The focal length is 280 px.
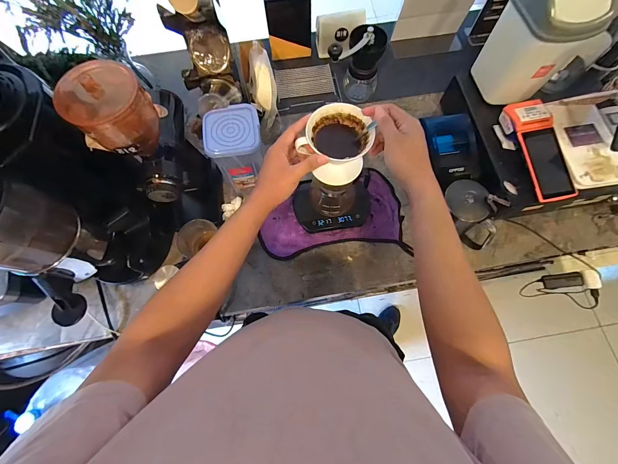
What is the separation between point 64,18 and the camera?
1.876 feet

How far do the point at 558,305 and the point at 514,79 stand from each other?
1572mm

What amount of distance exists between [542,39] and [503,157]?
21.3 centimetres

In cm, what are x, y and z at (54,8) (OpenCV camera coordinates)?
(-53.8, -47.2, 58.7)

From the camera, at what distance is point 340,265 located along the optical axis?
0.63 metres

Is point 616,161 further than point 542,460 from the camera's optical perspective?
Yes

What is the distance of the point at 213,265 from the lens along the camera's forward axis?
387mm

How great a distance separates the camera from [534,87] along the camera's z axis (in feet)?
1.93

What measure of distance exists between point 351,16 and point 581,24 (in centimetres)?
49.1

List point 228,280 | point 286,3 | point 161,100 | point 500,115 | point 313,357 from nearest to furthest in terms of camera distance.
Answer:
point 313,357 < point 228,280 < point 161,100 < point 500,115 < point 286,3

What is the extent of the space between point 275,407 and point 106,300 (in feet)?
1.81

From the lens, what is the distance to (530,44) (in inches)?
20.47

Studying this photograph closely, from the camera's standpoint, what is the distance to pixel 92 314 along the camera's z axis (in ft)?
1.94

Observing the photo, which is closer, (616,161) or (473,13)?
(616,161)

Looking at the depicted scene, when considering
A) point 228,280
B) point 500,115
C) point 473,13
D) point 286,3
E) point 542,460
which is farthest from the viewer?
point 473,13

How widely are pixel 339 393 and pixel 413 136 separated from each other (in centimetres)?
34.4

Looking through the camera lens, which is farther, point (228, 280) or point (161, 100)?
point (161, 100)

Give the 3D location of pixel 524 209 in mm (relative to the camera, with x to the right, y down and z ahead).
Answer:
(459, -48, 590)

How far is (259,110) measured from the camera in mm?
702

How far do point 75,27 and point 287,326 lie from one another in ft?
2.48

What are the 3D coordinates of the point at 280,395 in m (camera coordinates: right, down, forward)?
(-0.027, 0.150, 0.256)

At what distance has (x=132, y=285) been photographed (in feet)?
2.01

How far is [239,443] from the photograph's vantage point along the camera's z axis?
0.21 m
